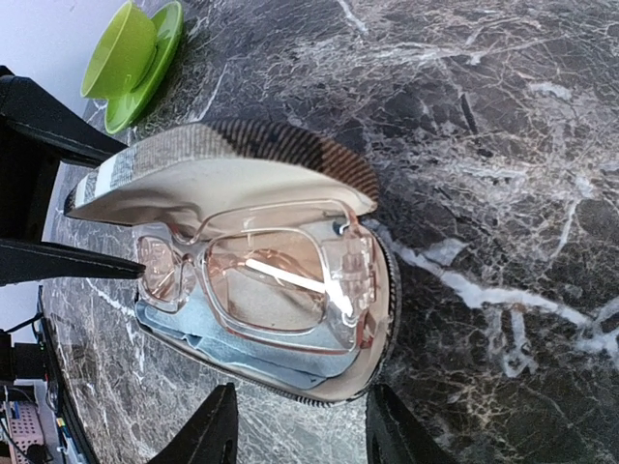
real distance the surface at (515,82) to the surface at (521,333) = 8.3 cm
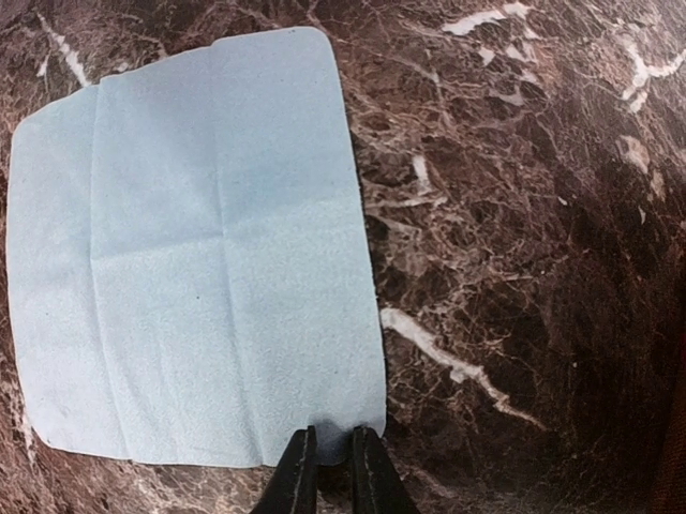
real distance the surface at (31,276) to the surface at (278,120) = 10.8 cm
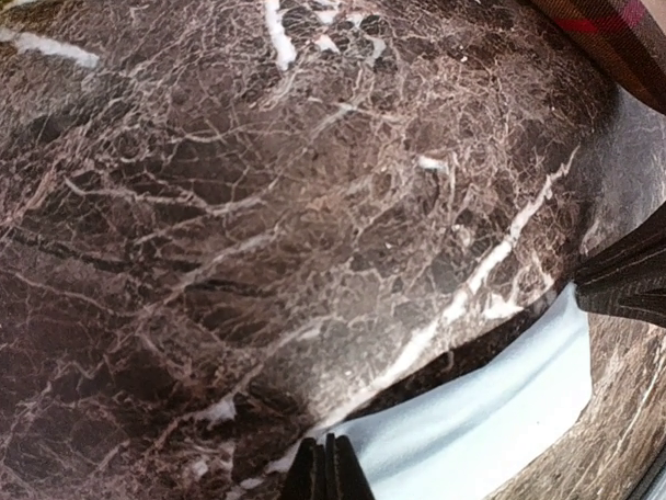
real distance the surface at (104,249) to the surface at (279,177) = 4.9 cm
